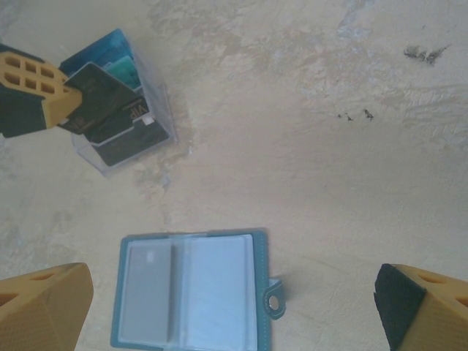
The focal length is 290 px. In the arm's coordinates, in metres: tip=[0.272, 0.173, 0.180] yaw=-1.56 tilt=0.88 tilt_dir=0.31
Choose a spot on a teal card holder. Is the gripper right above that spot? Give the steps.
Teal card holder: pixel (194, 292)
Spot straight below the gripper: (303, 280)
Error right in the picture ≈ -0.097 m
Error up in the picture ≈ -0.009 m
Picture right, in the arm's axes = (cos(yaw), sin(yaw)) = (cos(-1.56), sin(-1.56)) = (0.011, -1.000)
Picture up, in the arm's axes = (-sin(yaw), cos(yaw)) = (1.000, 0.011)
Move = error right * picture right + error up * picture up = -0.097 * (0.011, -1.000) + (-0.009) * (1.000, 0.011) = (-0.010, 0.097) m
Target = tip + move = (0.272, 0.173) + (-0.010, 0.097) = (0.262, 0.270) m
Distance to move = sqrt((-0.010)^2 + 0.097^2) = 0.098 m
Lined up (within 0.02 m)? 0.098 >= 0.02, so no
